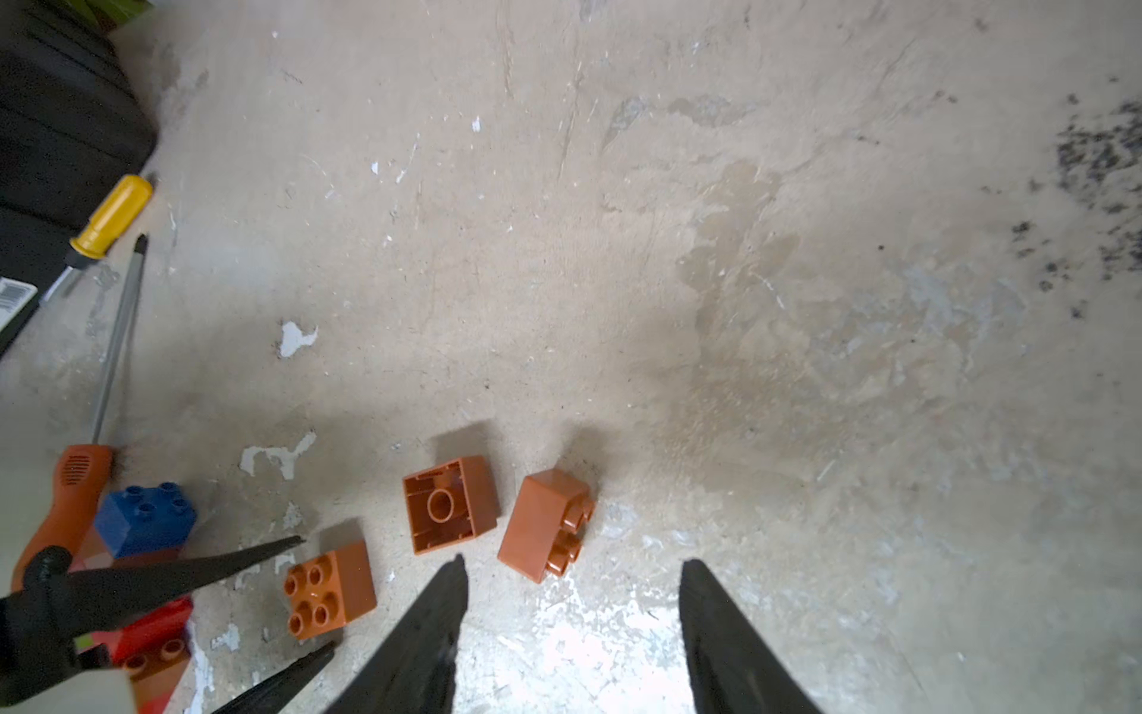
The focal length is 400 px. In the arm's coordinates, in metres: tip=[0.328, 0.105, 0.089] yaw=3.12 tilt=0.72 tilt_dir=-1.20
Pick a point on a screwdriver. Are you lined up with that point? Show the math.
Screwdriver: pixel (128, 197)
Where the gripper would land if lowered straight down: (631, 521)
Gap right in the picture ≈ -0.382 m
Gap up in the picture ≈ 0.201 m
Picture right, in the arm's axes = (cos(yaw), sin(yaw)) = (cos(3.12), sin(3.12)) = (-1.000, 0.022)
Picture up, in the arm's axes = (-sin(yaw), cos(yaw)) = (-0.022, -1.000)
Move = gap right · picture right + gap up · picture up = -0.382 · (-1.000, 0.022) + 0.201 · (-0.022, -1.000) = (0.378, -0.209) m
Target = tip + move = (0.328, 0.105) + (0.378, -0.209) = (0.706, -0.104) m
Length of the move = √(0.378² + (-0.209)²) = 0.432 m
Lined up (within 0.02 m)? 0.432 ≥ 0.02, so no
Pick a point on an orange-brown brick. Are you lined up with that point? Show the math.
Orange-brown brick: pixel (331, 591)
Where the gripper would land if lowered straight down: (631, 521)
Gap right in the picture ≈ -0.141 m
Gap up in the picture ≈ -0.035 m
Picture right, in the arm's axes = (cos(yaw), sin(yaw)) = (cos(3.12), sin(3.12)) = (-1.000, 0.022)
Picture up, in the arm's axes = (-sin(yaw), cos(yaw)) = (-0.022, -1.000)
Move = gap right · picture right + gap up · picture up = -0.141 · (-1.000, 0.022) + (-0.035) · (-0.022, -1.000) = (0.142, 0.032) m
Target = tip + move = (0.328, 0.105) + (0.142, 0.032) = (0.470, 0.137) m
Length of the move = √(0.142² + 0.032²) = 0.146 m
Lined up (within 0.02 m)? 0.146 ≥ 0.02, so no
